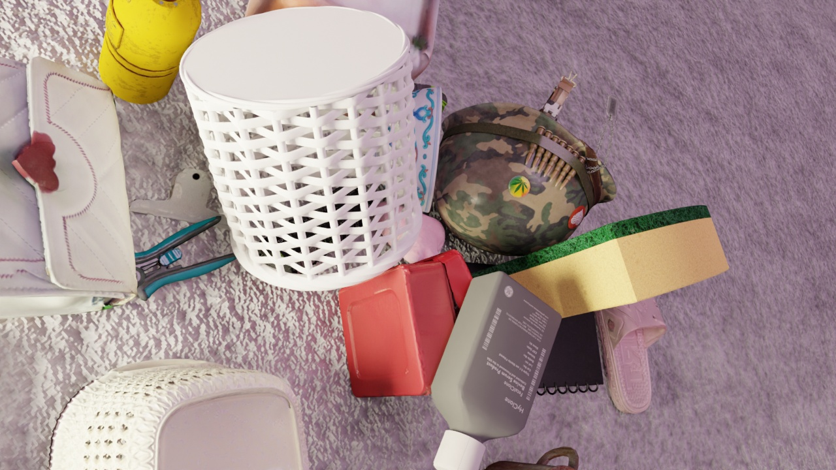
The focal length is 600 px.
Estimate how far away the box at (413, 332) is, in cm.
61.6
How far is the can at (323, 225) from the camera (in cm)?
64.1
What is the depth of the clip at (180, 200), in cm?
58.9
